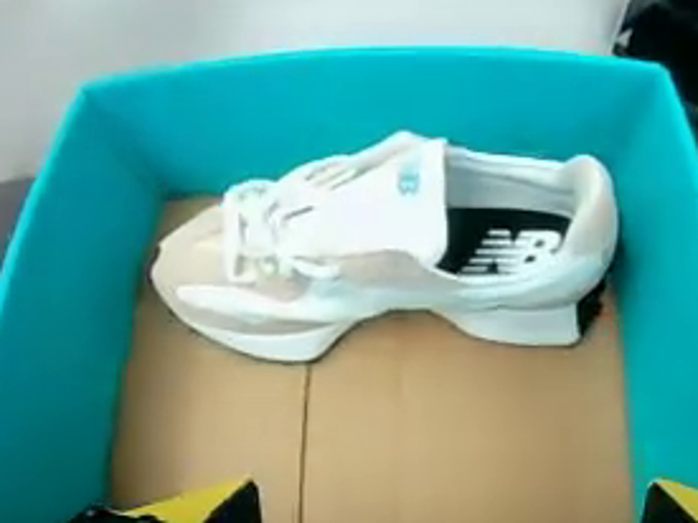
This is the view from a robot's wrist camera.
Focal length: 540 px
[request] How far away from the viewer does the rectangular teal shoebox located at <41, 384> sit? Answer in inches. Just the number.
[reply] 10.9
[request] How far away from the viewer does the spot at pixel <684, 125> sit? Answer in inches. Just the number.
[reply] 9.4
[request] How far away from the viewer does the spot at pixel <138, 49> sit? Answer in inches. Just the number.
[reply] 42.0
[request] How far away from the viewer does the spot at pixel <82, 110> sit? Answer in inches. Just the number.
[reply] 12.4
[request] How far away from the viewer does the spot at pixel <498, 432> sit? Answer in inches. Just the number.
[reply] 12.1
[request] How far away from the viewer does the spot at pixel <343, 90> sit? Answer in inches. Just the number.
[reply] 12.3
